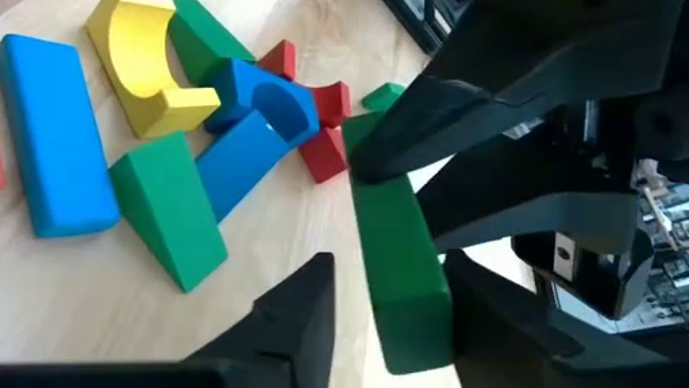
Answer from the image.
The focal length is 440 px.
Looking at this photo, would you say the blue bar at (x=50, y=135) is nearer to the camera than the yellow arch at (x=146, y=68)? yep
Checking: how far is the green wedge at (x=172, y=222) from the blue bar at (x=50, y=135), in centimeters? 5 cm
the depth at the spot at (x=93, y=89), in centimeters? 19 cm
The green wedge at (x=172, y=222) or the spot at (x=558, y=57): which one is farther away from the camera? the green wedge at (x=172, y=222)
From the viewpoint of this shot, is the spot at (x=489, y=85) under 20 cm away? yep
